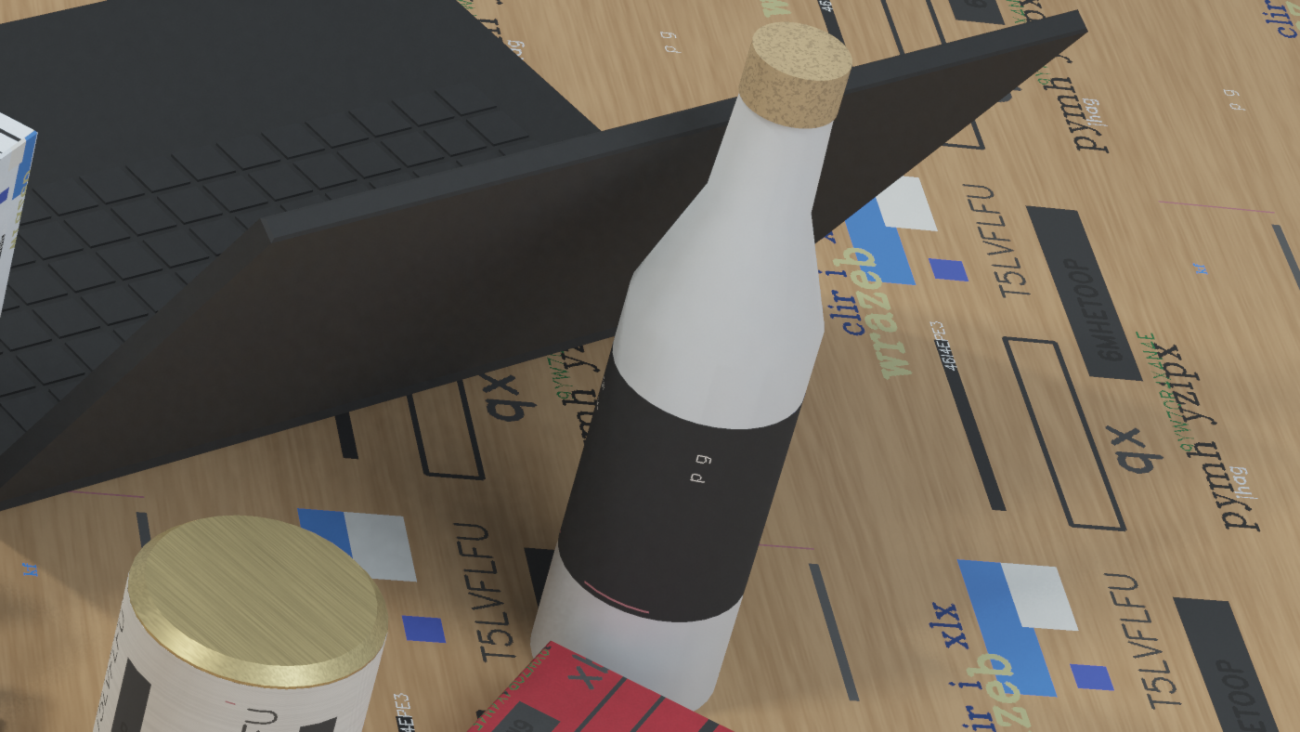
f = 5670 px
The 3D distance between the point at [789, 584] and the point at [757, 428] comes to 0.15 meters.
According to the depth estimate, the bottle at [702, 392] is 1.68 meters from the camera.
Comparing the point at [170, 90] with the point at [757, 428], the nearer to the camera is the point at [757, 428].
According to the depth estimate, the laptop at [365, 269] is 1.68 meters from the camera.
